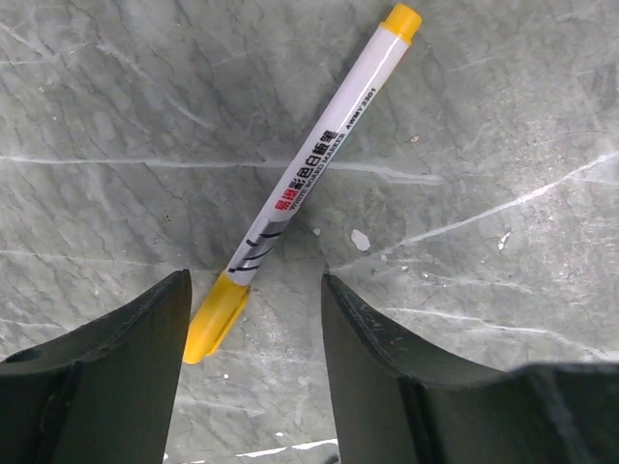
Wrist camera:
Is the point at [356, 181] nearer than 100 millimetres to the camera or not? Write 1 for yes and 0 for no.
Answer:
0
The point at [105, 352] nearer to the lens than the point at [287, 135]? Write 1 for yes and 0 for no.
Answer:
1
how far is it the point at [177, 243] to the point at [105, 352]
Answer:
81 millimetres
